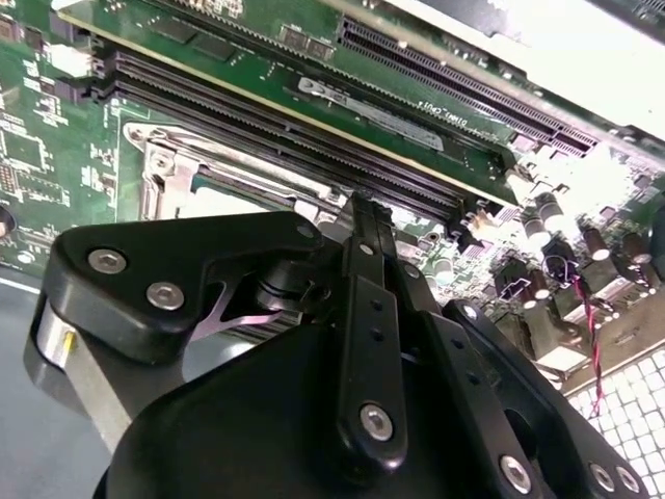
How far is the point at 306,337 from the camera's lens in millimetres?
83

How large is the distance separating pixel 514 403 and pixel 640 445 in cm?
9.3

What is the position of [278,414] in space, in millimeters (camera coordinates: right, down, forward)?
(-8, 26, 65)

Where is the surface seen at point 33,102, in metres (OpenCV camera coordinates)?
(-0.111, -0.054, 0.152)

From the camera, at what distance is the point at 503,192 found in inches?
4.97

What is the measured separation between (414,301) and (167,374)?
62 mm

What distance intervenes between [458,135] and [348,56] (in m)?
0.045

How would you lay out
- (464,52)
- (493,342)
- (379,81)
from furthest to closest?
(379,81)
(493,342)
(464,52)

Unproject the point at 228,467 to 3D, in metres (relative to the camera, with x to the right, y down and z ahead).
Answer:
(-0.014, 0.029, 0.054)

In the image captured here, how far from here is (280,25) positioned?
12.5cm

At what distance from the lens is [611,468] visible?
0.260 ft

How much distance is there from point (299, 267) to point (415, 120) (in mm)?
66

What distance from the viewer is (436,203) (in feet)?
0.533

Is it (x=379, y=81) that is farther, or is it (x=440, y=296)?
(x=440, y=296)

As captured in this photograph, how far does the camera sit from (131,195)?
0.179m

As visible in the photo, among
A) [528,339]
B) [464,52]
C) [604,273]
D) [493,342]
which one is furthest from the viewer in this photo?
[528,339]

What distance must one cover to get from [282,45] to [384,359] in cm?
10.3

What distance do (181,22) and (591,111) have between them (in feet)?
0.361

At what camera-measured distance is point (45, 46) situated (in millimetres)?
138

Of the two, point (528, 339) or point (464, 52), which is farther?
point (528, 339)

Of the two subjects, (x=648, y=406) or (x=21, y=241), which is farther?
(x=21, y=241)

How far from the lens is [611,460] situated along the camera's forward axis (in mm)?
82

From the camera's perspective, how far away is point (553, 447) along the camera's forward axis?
0.278ft
